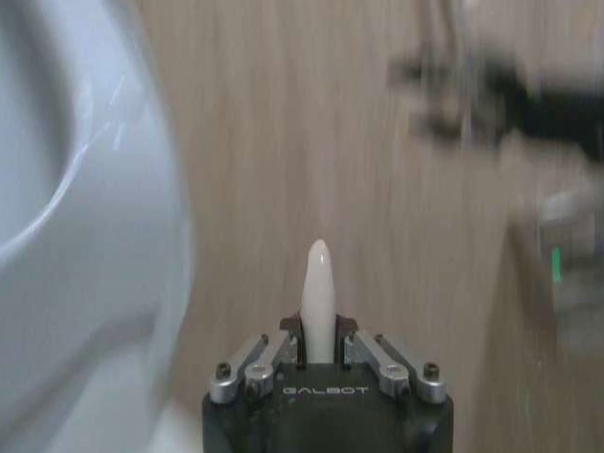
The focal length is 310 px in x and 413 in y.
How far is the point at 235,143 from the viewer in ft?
2.041

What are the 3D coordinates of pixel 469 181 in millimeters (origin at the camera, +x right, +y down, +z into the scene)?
(259, -53, 475)

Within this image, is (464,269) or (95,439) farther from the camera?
(464,269)

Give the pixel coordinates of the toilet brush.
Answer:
(319,299)

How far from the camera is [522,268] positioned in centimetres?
44.7

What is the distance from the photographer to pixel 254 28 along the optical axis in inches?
24.11

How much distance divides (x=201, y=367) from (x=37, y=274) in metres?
0.488

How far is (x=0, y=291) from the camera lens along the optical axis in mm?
183

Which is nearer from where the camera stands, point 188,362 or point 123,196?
point 123,196

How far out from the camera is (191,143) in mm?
658

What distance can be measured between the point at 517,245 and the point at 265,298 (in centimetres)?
42.5

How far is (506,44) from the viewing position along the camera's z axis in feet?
1.517

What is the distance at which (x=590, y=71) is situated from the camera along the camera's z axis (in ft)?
1.409

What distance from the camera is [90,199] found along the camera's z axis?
0.745ft

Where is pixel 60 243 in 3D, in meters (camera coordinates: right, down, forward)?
(-0.164, 0.009, 0.210)

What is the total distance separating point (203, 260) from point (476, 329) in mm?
511

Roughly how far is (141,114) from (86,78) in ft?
0.147
